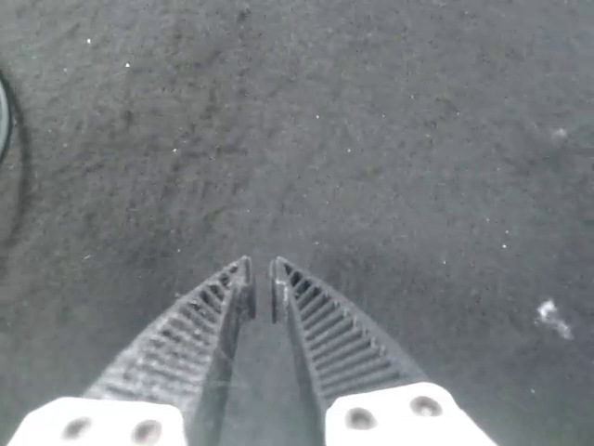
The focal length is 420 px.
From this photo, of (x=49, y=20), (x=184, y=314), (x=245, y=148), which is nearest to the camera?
(x=184, y=314)

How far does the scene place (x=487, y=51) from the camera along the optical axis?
0.172 m

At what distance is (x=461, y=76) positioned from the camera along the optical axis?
0.170 meters

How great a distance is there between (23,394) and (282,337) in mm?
98

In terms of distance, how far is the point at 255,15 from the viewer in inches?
7.26

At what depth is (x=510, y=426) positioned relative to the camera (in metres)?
0.140

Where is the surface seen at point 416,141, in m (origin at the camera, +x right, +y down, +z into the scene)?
(0.049, -0.029, 0.165)

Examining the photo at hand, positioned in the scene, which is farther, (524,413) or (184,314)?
(524,413)

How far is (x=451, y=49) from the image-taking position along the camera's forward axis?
0.569 ft

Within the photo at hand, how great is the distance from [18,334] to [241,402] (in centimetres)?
9.0

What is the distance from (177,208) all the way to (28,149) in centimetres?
7.1

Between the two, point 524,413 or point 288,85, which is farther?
point 288,85

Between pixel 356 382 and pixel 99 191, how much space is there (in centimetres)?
13.2

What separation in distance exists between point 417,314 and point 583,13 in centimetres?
14.3

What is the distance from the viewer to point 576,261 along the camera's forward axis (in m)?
0.150

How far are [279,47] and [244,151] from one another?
1.92 inches

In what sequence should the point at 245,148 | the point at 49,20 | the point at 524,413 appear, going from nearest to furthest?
1. the point at 524,413
2. the point at 245,148
3. the point at 49,20

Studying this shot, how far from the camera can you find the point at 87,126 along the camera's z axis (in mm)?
178

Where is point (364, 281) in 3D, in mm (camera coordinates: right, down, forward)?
(27, 24, 154)

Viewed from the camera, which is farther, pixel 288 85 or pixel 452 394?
pixel 288 85

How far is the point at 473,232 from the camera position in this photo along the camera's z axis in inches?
6.11

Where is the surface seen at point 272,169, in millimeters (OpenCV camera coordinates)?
(-8, -19, 167)

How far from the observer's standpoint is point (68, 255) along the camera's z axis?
166 mm
